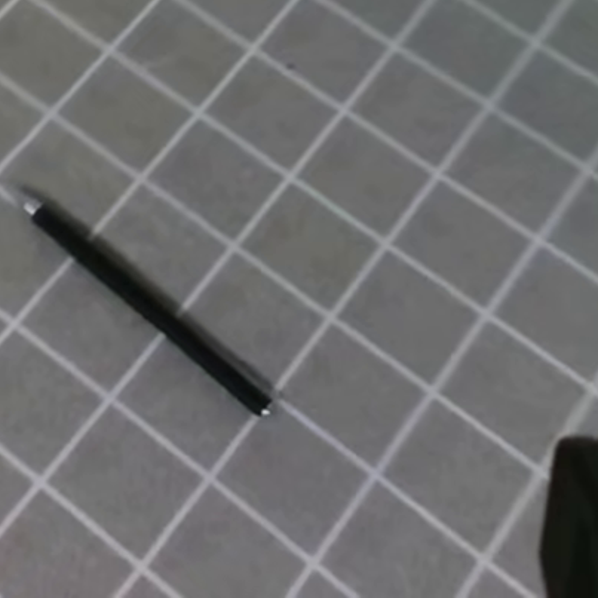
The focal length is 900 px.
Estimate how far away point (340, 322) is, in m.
0.380
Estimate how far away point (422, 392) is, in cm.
37.1
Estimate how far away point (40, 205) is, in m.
0.375
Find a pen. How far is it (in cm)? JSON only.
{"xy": [147, 306], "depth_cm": 36.4}
